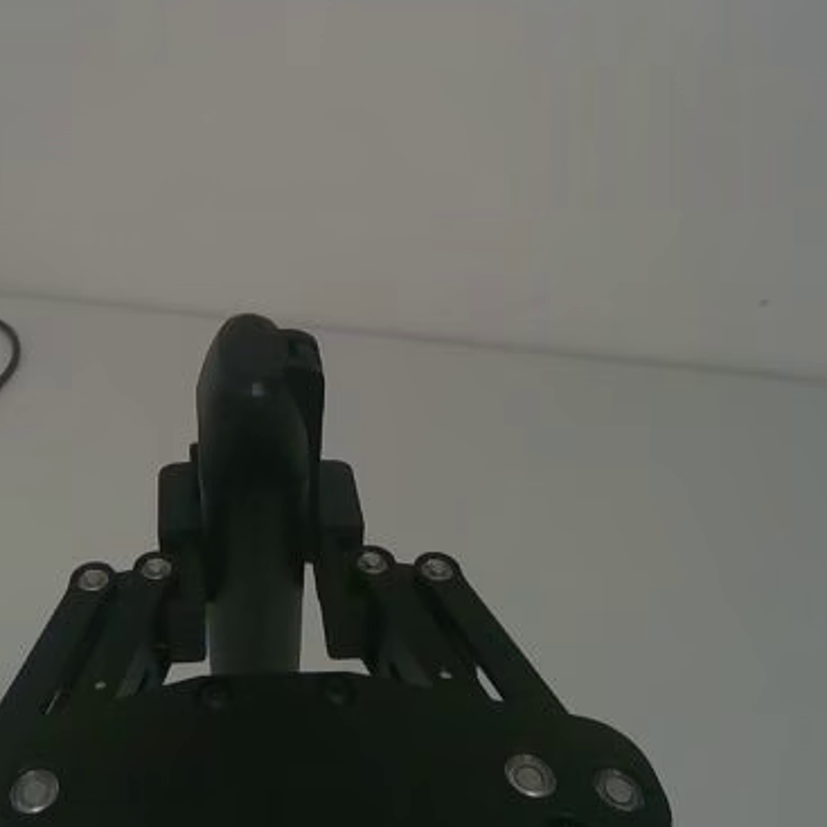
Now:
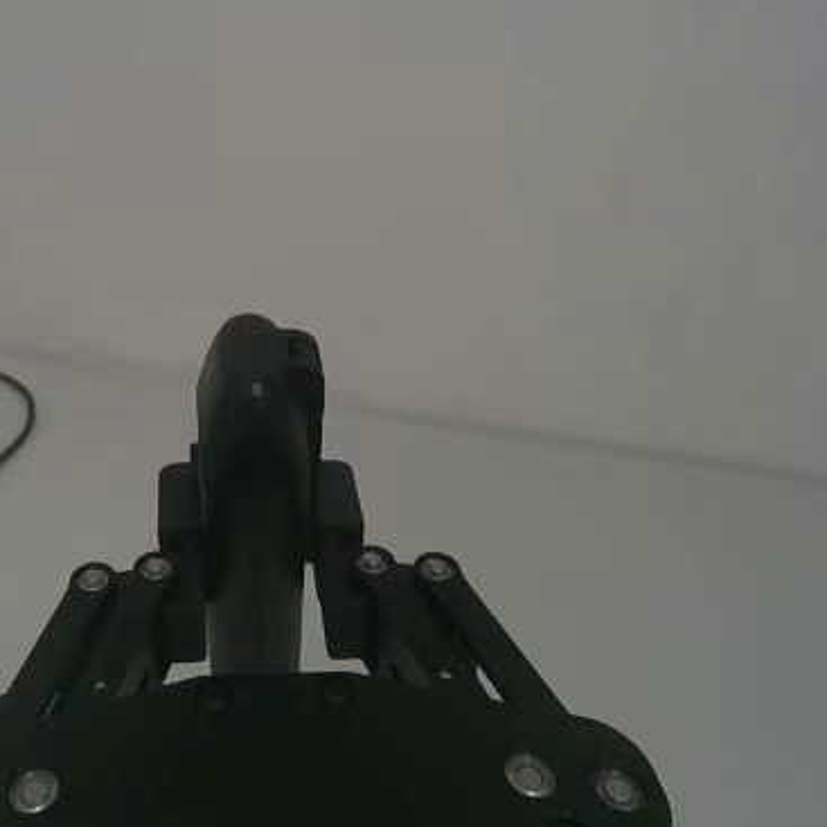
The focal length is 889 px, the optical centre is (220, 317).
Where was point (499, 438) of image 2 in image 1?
[488, 352]
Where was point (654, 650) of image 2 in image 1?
[650, 542]
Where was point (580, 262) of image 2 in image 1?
[563, 169]
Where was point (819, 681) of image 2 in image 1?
[810, 563]
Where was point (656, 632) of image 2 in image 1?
[652, 526]
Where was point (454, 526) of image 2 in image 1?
[447, 436]
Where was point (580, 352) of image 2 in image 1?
[566, 262]
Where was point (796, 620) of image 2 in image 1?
[787, 508]
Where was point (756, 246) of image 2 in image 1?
[739, 144]
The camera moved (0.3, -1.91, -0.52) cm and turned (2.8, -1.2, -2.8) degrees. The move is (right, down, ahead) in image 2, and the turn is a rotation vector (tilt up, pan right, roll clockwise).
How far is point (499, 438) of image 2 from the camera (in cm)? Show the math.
Same point in image 1: (488, 352)
Lens distortion: small
Without the rotation = (488, 352) rotated by (-2.8, 1.2, 2.8) degrees = (506, 410)
Shift in y = 410 - 438 = -28 px
Pixels from centre = 410 - 317 = 93 px
Depth = (focal length · move down - pixels from centre · move ahead) / shift = (889 · (-1.91) - 93 · (-0.52)) / (-28) = (-1697.99 - (-48.36)) / (-28) = -1649.63 / (-28) = 58.9 cm
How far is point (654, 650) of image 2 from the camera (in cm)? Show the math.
Same point in image 1: (650, 542)
Lens distortion: small
Without the rotation = (650, 542) rotated by (-2.8, 1.2, 2.8) degrees = (667, 613)
Shift in y = 613 - 650 = -37 px
Pixels from centre = 613 - 317 = 296 px
Depth = (focal length · move down - pixels from centre · move ahead) / shift = (889 · (-1.91) - 296 · (-0.52)) / (-37) = (-1697.99 - (-153.92)) / (-37) = -1544.07 / (-37) = 41.7 cm
